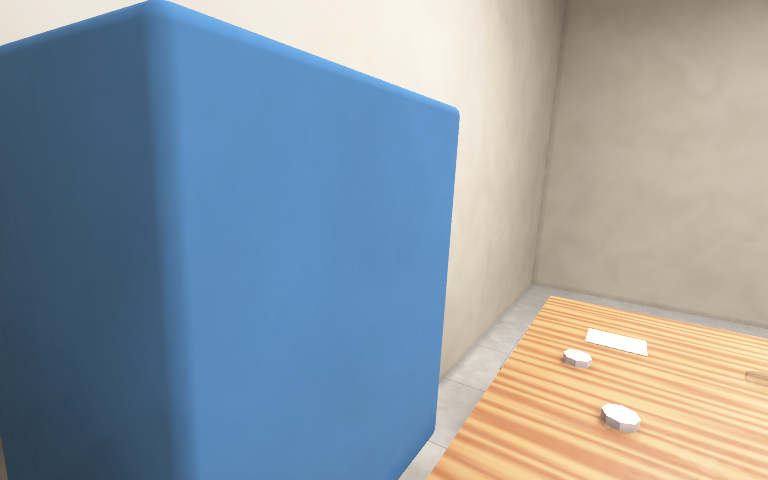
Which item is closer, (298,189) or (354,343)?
(298,189)

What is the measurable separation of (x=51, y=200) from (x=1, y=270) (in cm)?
18.2

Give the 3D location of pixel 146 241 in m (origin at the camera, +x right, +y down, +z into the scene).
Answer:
(-0.163, 0.001, 0.272)

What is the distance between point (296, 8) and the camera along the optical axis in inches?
43.28

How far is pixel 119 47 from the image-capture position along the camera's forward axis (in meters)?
0.256

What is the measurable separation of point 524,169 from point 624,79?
1.516 metres

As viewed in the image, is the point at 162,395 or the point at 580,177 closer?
the point at 162,395

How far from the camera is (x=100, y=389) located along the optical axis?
347mm

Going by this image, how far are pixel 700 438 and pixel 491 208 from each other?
90.29 inches

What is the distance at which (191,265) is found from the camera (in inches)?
10.80

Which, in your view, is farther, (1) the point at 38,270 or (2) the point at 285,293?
(1) the point at 38,270

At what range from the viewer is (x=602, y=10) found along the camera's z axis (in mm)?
4004

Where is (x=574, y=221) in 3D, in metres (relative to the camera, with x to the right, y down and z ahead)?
(2.116, -0.205, 4.412)

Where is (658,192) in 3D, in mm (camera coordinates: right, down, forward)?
(2745, -475, 3972)

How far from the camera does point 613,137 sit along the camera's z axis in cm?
410.7

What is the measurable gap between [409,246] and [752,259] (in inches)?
180.76

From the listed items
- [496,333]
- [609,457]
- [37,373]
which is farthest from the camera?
[496,333]

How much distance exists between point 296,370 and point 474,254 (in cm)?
247.0

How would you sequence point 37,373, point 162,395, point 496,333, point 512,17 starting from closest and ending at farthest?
point 162,395, point 37,373, point 512,17, point 496,333

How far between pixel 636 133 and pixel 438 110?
14.153 feet

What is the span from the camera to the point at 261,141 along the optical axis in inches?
12.22

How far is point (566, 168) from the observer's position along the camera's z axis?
4.379 metres

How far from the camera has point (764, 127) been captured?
11.490 feet
